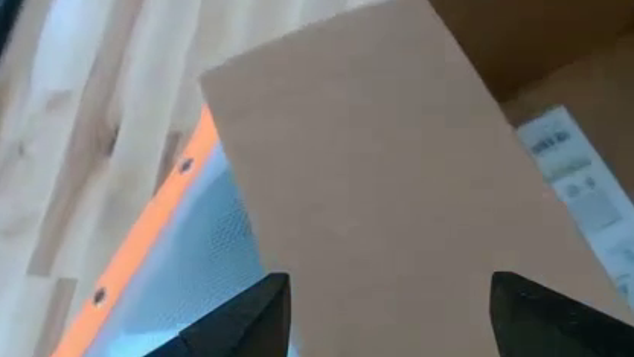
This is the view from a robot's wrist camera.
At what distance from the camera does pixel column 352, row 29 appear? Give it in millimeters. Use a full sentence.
In this image, the depth of pixel column 352, row 29 is roughly 214 millimetres.
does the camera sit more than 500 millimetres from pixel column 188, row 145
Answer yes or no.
No.
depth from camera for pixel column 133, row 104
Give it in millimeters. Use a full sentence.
Measured from the camera, pixel column 133, row 104 is 420 millimetres away.
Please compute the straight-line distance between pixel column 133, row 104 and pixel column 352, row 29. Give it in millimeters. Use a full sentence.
Pixel column 133, row 104 and pixel column 352, row 29 are 264 millimetres apart.
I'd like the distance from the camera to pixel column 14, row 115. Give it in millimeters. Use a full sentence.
Along the camera's viewing axis, pixel column 14, row 115 is 445 millimetres out.
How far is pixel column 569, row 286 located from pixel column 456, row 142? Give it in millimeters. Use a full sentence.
From pixel column 569, row 286 to pixel column 456, row 142 it is 64 millimetres.
